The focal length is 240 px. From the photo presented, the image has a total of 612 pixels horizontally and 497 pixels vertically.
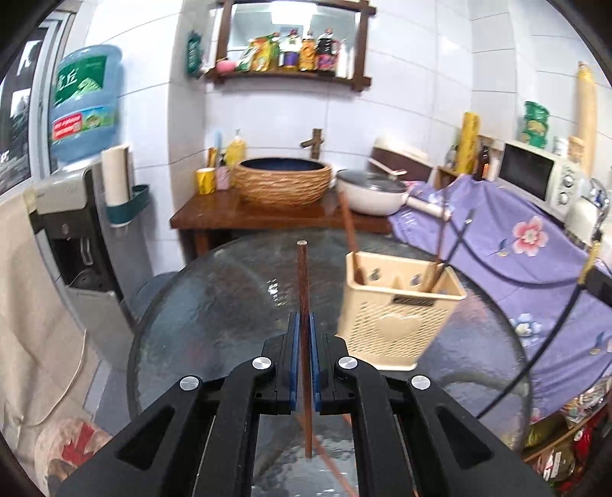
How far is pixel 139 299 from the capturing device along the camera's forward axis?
0.711 m

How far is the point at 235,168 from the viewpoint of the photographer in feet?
2.536

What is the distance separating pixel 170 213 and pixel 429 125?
1344 mm

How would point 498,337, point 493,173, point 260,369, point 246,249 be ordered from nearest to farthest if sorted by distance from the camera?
1. point 260,369
2. point 498,337
3. point 246,249
4. point 493,173

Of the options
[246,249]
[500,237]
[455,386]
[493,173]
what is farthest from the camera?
[493,173]

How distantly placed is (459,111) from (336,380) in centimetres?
155.9

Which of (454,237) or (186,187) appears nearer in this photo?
(454,237)

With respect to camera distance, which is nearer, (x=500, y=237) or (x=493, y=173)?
(x=500, y=237)

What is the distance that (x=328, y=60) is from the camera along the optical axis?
29.07 inches

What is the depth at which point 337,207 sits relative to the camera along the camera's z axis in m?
0.880

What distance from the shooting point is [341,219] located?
788 mm

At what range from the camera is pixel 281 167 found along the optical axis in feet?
3.281

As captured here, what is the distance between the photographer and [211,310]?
39.1 cm

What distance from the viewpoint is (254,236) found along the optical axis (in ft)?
2.107

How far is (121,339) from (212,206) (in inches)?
26.46

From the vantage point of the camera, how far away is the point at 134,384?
23.4 centimetres

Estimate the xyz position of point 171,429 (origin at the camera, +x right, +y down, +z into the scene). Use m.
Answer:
(-0.037, 0.048, 0.044)

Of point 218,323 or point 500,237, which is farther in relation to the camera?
point 500,237

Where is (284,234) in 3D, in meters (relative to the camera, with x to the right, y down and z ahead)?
(-0.062, -0.066, 0.669)

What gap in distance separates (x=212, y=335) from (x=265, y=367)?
1.024 ft

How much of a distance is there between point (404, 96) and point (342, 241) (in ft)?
3.076

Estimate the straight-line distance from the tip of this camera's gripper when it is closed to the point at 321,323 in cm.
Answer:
27.2

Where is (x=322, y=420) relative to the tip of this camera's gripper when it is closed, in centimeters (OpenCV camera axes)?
(2.1, 17.0, 11.1)

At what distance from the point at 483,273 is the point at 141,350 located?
0.968 meters

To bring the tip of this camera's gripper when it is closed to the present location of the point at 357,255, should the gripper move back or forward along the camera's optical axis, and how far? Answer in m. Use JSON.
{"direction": "forward", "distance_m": 0.157}

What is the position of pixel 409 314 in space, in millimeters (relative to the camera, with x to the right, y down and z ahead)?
(118, 66, 244)

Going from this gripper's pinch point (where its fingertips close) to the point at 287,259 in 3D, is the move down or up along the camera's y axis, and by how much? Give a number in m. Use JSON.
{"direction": "up", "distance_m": 0.030}
